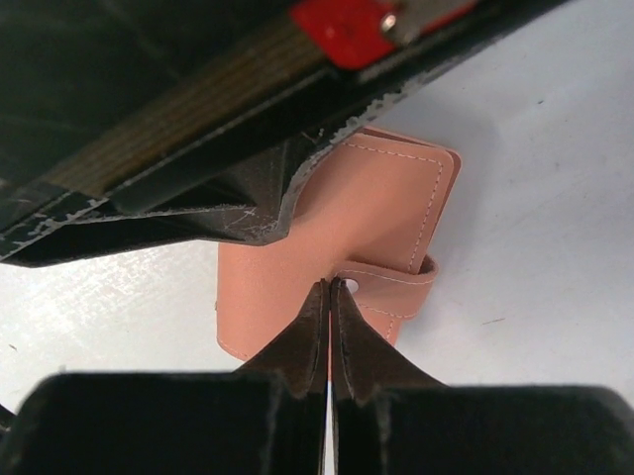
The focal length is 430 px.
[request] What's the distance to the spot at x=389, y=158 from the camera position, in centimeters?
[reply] Approximately 12.5 cm
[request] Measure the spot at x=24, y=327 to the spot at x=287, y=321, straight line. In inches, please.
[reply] Approximately 6.1 in
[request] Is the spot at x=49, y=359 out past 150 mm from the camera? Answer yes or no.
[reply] Yes
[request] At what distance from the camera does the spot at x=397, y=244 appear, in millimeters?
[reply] Approximately 140 mm
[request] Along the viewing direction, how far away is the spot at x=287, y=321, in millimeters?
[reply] Approximately 165 mm
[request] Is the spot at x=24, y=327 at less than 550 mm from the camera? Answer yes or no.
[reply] Yes
